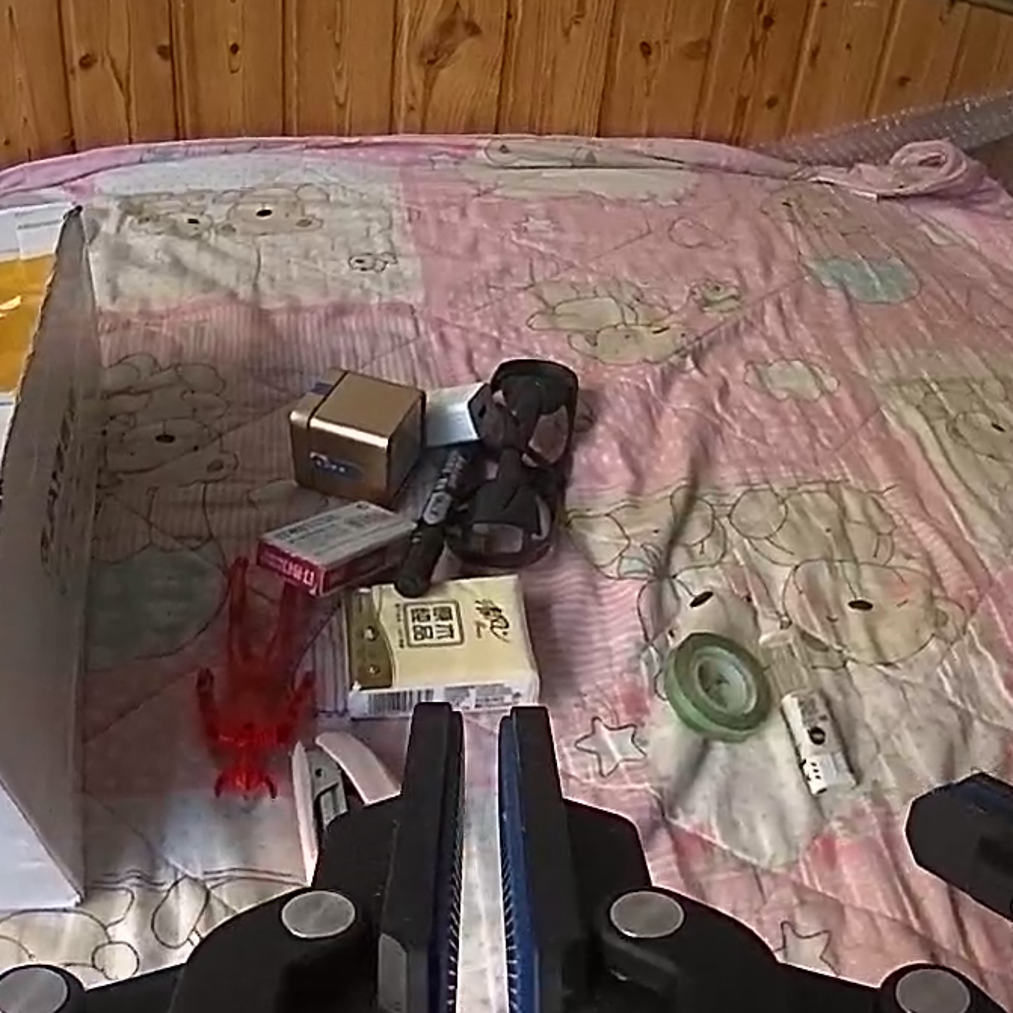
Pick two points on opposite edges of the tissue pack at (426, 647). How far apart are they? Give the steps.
Real size ≈ 7.4 cm
Edge pixels: (347, 655), (530, 637)
Size in pixels = sqrt((530 - 347)^2 + (655 - 637)^2) = 184 px
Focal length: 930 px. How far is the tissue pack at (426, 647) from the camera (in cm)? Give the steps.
Distance from the camera = focal length * real size / size in pixels = 930 * 7.4 / 184 = 37.4 cm
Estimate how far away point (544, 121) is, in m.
0.78
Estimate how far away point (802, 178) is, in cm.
82.4
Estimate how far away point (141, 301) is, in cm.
57.9
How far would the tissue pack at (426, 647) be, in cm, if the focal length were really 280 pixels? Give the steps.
Distance from the camera = focal length * real size / size in pixels = 280 * 7.4 / 184 = 11.3 cm
